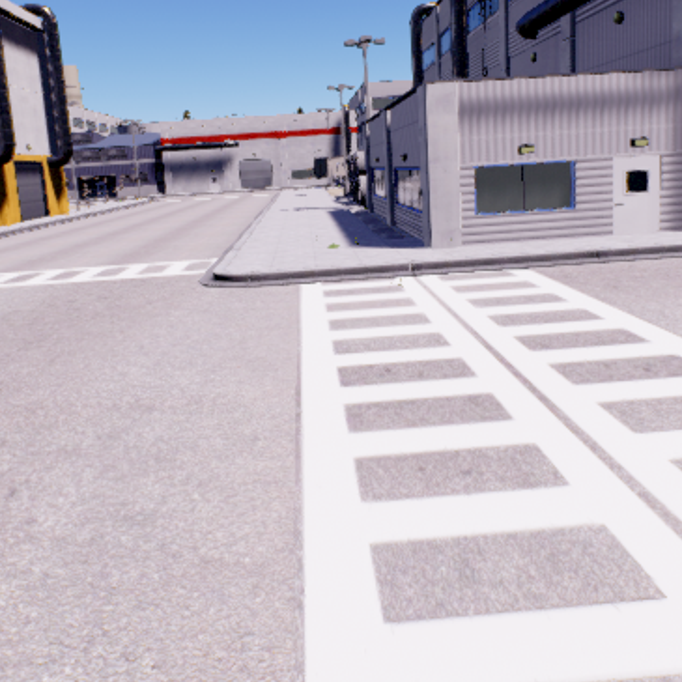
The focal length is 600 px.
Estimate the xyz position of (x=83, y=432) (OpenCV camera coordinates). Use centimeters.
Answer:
(-308, 104, 729)

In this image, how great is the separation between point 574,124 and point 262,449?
50.5 ft

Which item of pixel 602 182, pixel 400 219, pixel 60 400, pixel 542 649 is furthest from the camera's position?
pixel 400 219

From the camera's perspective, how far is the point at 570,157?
17.7m

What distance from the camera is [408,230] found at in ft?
74.1

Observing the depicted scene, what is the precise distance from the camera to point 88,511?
5.66m

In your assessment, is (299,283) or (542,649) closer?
(542,649)

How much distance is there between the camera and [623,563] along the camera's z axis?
4.64 metres

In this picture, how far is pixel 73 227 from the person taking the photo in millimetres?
38656

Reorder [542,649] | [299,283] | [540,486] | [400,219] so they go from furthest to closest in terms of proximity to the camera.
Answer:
1. [400,219]
2. [299,283]
3. [540,486]
4. [542,649]

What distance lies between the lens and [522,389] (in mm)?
7815

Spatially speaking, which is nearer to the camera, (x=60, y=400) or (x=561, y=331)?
(x=60, y=400)

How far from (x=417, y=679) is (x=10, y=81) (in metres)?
49.1

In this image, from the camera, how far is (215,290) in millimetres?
15118

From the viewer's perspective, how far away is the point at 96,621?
435cm

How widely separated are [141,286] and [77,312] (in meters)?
2.86

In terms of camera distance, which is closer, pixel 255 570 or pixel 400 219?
pixel 255 570

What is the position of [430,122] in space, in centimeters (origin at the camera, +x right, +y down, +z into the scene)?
(263, -648, 1687)

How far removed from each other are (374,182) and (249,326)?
22671 mm

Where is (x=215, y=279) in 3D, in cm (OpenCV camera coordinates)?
(-341, -175, 1605)

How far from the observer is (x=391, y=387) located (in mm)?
8119

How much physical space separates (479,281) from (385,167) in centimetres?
1273

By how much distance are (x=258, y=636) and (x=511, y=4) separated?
3416cm
